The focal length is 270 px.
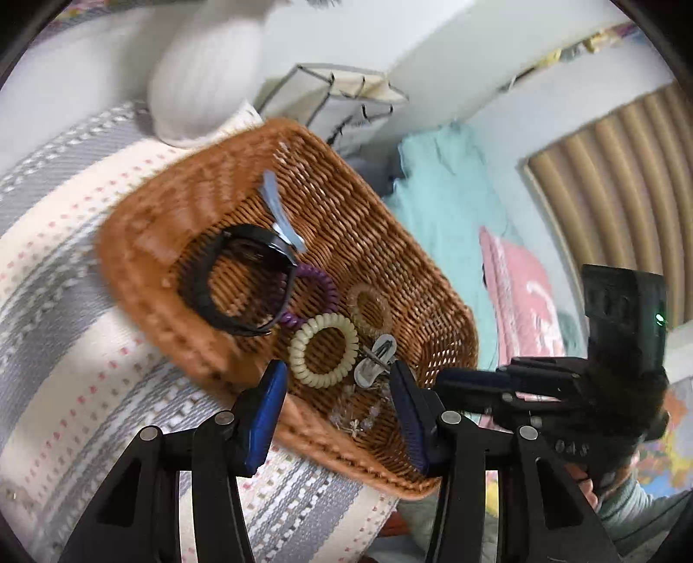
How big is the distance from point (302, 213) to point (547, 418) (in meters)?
0.239

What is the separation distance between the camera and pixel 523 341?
1.755ft

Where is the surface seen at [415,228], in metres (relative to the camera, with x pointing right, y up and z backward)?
(0.091, 0.082, -0.311)

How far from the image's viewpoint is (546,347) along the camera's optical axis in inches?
21.21

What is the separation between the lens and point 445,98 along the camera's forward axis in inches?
19.46

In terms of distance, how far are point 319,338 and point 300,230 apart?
9.6 cm

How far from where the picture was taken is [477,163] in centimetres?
72.1

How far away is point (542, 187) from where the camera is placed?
915 millimetres

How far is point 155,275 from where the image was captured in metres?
0.128

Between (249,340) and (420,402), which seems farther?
(249,340)

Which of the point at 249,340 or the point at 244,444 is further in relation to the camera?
the point at 249,340

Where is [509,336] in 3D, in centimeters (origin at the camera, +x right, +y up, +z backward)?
(40.5, -9.7, -54.4)

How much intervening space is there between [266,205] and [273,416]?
17.5 centimetres

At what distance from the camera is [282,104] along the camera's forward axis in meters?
0.340

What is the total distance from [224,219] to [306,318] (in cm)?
10.0

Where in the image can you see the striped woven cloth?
(65, 368)

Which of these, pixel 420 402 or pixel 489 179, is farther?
pixel 489 179

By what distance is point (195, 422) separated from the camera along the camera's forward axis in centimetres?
14.6

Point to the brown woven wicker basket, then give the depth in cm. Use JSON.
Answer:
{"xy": [143, 243], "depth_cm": 12.0}

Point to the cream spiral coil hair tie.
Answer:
[324,350]
